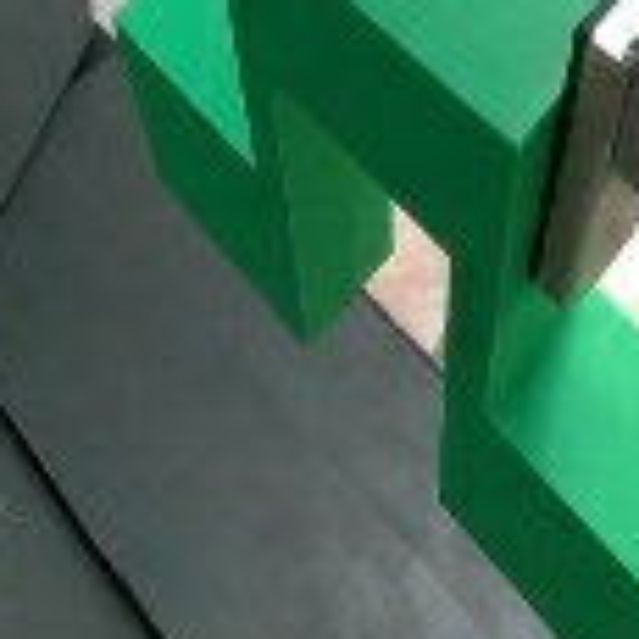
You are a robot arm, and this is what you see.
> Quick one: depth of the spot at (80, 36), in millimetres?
672 mm.
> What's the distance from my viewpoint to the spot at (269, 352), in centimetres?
54.4 cm.
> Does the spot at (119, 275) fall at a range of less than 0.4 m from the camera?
No.
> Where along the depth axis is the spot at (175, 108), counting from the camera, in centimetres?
18.7 cm.
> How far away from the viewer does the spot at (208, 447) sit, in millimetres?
517 mm.
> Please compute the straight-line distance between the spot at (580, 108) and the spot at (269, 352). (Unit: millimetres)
450 mm.
